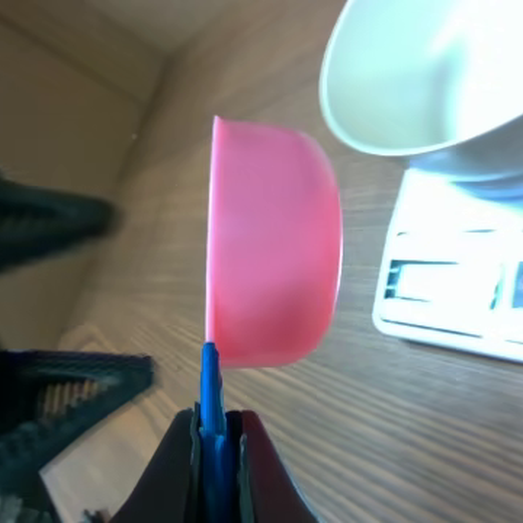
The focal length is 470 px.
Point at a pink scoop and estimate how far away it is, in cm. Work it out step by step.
Position in the image: (273, 212)
Endpoints: (208, 241), (340, 247)
Span in pixels = √((340 − 208)² + (247 − 241)²) = 132 px
Actual span ≈ 3.3 cm
Depth = focal length × actual span ÷ span in pixels = 470 × 3.3 ÷ 132 = 11.8 cm
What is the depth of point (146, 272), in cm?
64.8
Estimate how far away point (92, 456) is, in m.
0.58
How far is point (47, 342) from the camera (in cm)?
84.9
